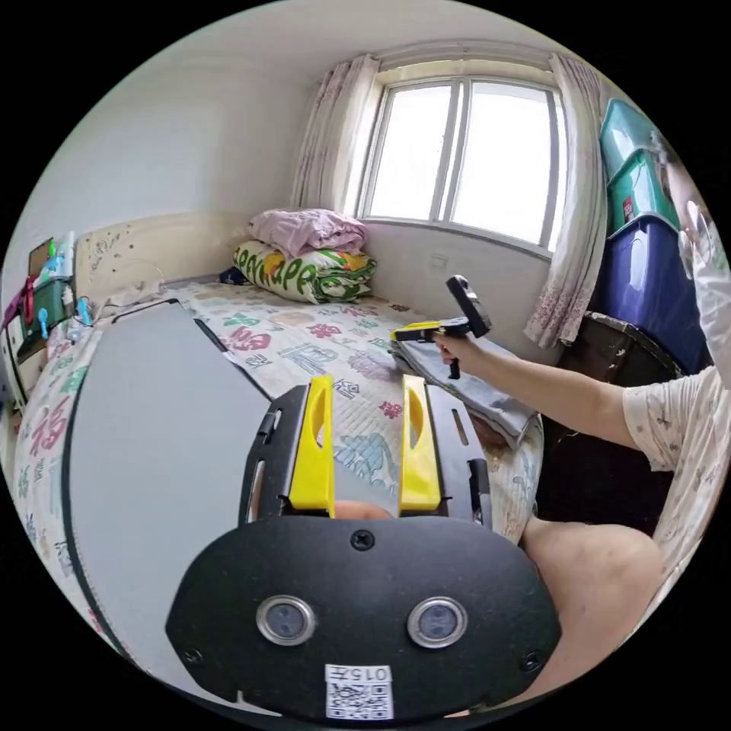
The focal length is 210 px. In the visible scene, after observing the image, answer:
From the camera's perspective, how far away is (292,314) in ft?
3.518

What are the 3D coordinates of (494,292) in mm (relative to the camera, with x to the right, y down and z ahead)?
(798, -512, 1161)

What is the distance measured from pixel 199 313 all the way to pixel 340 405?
3.311 ft

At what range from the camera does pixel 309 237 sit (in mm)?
1182

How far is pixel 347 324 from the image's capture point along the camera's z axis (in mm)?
1069

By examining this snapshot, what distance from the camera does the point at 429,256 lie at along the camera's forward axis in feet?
4.433

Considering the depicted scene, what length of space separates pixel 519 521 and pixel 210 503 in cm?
55.6

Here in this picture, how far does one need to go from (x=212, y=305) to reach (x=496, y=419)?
4.840 ft

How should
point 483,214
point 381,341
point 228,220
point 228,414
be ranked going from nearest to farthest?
point 228,414, point 381,341, point 483,214, point 228,220

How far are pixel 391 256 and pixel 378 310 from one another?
47.5 cm

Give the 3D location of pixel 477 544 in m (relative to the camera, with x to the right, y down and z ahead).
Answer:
(0.030, 0.047, 0.043)

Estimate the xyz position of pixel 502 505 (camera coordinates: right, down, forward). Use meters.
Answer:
(0.264, 0.260, 0.325)

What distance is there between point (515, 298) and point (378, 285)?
3.432ft

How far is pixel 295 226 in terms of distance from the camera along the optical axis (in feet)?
3.807

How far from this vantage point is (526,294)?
103.0 cm

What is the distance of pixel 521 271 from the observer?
1.008 m

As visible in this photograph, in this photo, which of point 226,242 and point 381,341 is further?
point 226,242

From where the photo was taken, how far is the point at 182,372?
45.7 centimetres

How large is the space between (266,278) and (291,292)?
1.033 feet

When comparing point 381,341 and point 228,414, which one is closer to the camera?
point 228,414

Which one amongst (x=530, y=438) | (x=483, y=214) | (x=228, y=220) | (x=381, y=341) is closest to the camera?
(x=530, y=438)

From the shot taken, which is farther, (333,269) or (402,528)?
(333,269)

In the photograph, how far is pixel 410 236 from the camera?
4.470 feet
